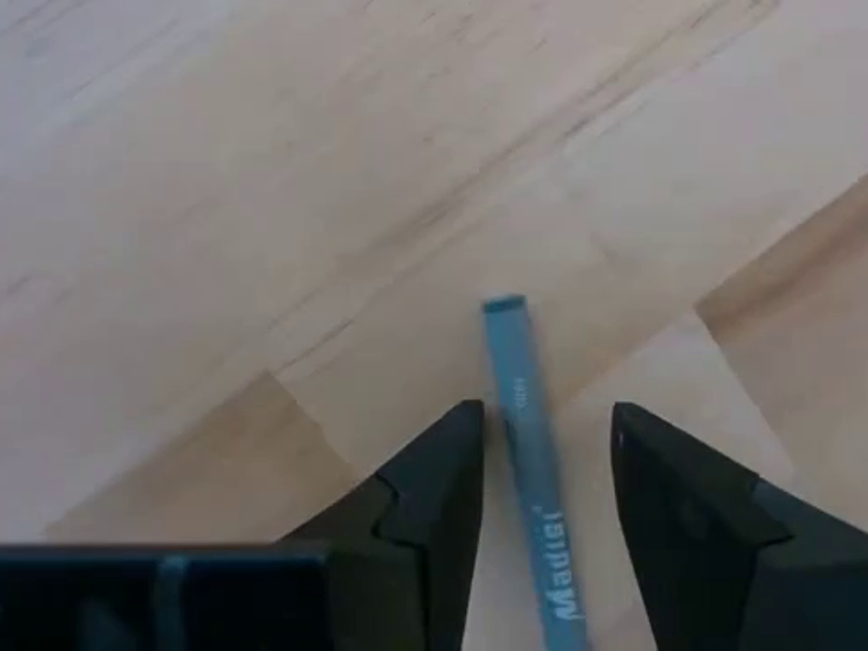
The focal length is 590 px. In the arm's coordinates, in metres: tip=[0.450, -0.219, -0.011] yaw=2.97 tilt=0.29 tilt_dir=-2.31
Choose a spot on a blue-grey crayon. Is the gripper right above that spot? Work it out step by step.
Blue-grey crayon: pixel (527, 460)
Where the gripper would land: (557, 432)
Error right in the picture ~ -0.007 m
Error up in the picture ~ -0.003 m
Picture right, in the arm's axes = (cos(yaw), sin(yaw)) = (cos(2.97), sin(2.97)) = (-0.985, 0.171)
Picture up, in the arm's axes = (-sin(yaw), cos(yaw)) = (-0.171, -0.985)
Move = error right * picture right + error up * picture up = -0.007 * (-0.985, 0.171) + (-0.003) * (-0.171, -0.985) = (0.007, 0.002) m
Target = tip + move = (0.450, -0.219) + (0.007, 0.002) = (0.457, -0.217) m
Distance to move = sqrt(0.007**2 + 0.002**2) = 0.007 m
Lined up (within 0.02 m)? 0.007 < 0.02, so yes
